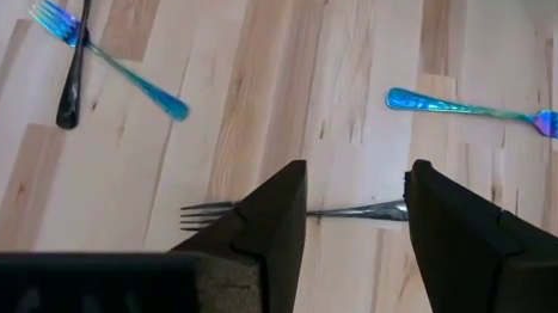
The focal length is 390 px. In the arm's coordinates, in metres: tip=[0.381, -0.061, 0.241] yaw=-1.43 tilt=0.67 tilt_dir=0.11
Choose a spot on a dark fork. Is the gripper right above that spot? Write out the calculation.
Dark fork: pixel (326, 212)
Spot straight below the gripper: (323, 215)
Gap right in the image ≈ 0.004 m
Gap up in the image ≈ 0.004 m
Image right, in the arm's axes = (cos(yaw), sin(yaw)) = (cos(-1.43), sin(-1.43)) = (0.140, -0.990)
Image up, in the arm's axes = (-sin(yaw), cos(yaw)) = (0.990, 0.140)
Move = gap right × image right + gap up × image up = 0.004 × (0.140, -0.990) + 0.004 × (0.990, 0.140) = (0.005, -0.003) m
Target = tip + move = (0.381, -0.061) + (0.005, -0.003) = (0.386, -0.064) m
Distance to move = √(0.005² + (-0.003)²) = 0.006 m
Lined up (within 0.02 m)? 0.006 < 0.02, so yes
